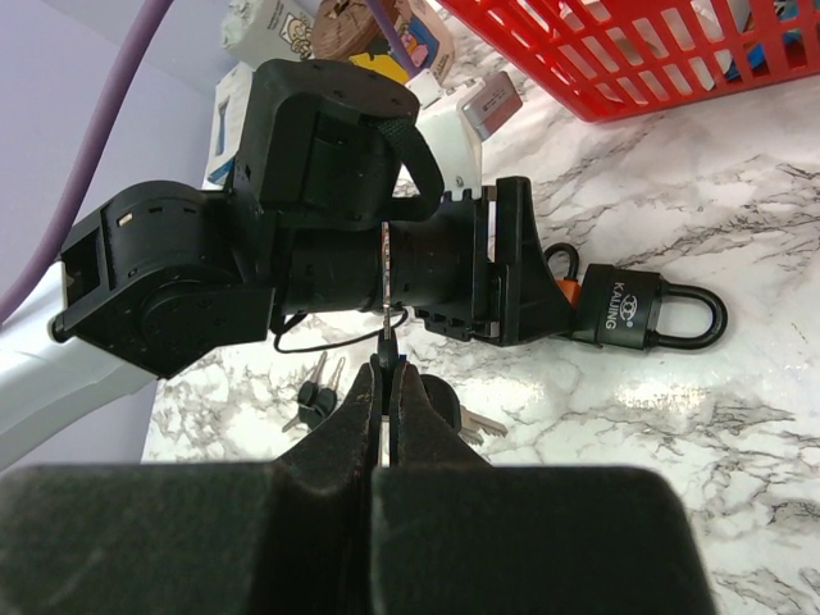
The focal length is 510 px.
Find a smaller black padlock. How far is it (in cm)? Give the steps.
Position in the image: (619, 301)
Edges: (646, 347), (657, 274)
Size in pixels = √((657 − 646)² + (347 − 274)²) = 74 px
True size ≈ 4.8 cm
Distance = focal length × true size / size in pixels = 510 × 4.8 / 74 = 33.1 cm
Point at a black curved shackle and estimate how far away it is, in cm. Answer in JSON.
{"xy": [705, 340], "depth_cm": 30.3}
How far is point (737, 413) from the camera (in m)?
0.29
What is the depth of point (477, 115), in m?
0.28
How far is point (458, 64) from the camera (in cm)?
52.4
